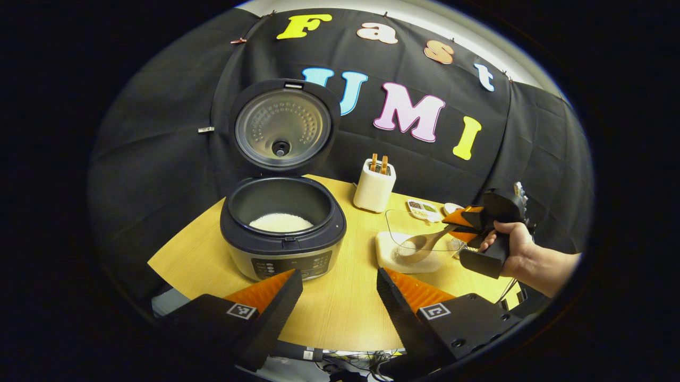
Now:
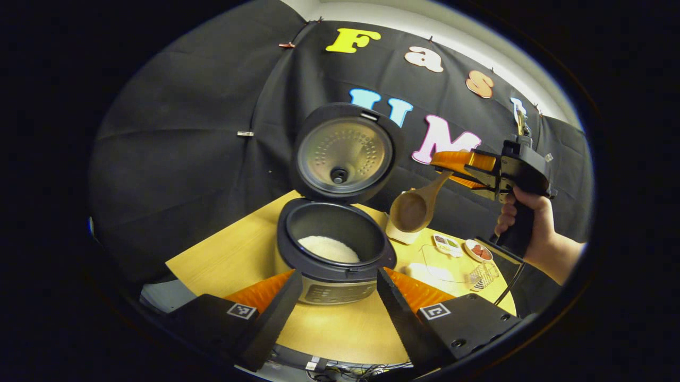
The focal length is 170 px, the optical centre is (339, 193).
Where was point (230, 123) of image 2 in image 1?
[190, 123]
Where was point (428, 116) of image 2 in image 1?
[385, 84]
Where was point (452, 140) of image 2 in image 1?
[414, 104]
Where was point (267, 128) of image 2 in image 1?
[226, 120]
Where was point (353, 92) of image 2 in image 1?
[305, 72]
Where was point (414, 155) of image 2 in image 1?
[376, 122]
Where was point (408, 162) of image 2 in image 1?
[370, 129]
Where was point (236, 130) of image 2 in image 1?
[197, 128]
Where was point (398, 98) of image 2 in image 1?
[351, 71]
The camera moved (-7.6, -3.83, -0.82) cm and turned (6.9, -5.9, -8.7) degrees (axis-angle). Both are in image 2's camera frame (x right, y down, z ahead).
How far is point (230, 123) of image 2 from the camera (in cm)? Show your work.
Same point in image 1: (190, 123)
Lens distortion: too large to triangulate
Depth ≈ 63.3 cm
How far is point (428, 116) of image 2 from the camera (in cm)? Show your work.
Same point in image 1: (385, 84)
Lens distortion: too large to triangulate
Depth ≈ 69.0 cm
